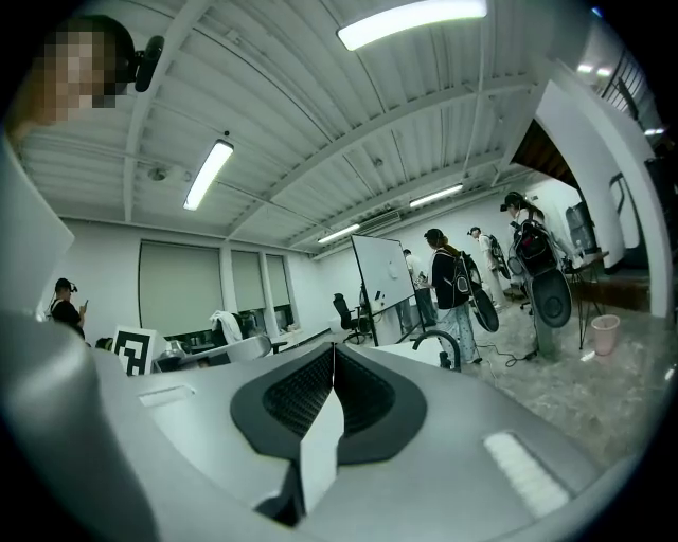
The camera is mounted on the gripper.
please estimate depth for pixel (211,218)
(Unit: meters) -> 2.41 meters
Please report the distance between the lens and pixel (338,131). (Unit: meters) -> 1.53 meters
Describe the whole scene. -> A wide fisheye view looks past a gripper into a bright room with white walls and a white ribbed ceiling. Several people stand around the room, some of them wearing caps and backpacks.
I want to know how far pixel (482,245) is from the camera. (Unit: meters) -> 2.47 meters
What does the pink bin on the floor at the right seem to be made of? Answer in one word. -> Plastic
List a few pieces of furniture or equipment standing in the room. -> Whiteboard, office chair, tables
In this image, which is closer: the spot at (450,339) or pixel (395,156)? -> The spot at (450,339)
